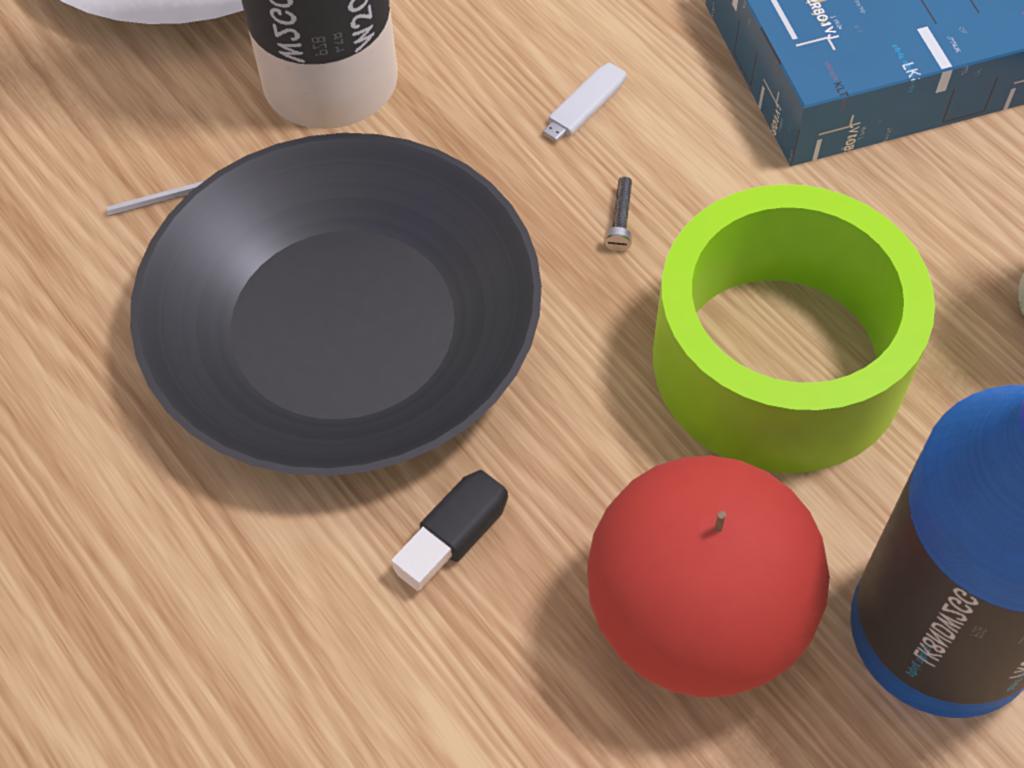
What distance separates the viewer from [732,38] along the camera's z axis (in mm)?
642

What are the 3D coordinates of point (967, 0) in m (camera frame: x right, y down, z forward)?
(0.190, -0.160, 0.612)

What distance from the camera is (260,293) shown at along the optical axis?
0.58 m

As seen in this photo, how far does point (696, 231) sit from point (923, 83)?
5.12 inches

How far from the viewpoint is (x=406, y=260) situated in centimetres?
59.2

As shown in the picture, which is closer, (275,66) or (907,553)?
(907,553)

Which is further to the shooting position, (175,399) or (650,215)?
(650,215)

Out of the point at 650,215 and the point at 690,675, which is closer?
the point at 690,675

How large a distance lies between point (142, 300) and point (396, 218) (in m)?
0.11

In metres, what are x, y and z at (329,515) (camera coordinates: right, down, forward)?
(-0.067, 0.048, 0.540)

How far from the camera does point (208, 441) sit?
0.53 metres

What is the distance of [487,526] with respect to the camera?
0.53 m

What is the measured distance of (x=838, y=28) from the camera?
1.987 ft

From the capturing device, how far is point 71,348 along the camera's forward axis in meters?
0.58

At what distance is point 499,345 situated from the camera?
555 millimetres

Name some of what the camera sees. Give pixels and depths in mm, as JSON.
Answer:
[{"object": "plug", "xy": [451, 528], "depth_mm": 521}, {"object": "plate", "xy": [335, 304], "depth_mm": 582}]

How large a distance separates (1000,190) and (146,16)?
0.37 m

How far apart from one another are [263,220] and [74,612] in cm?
17.4
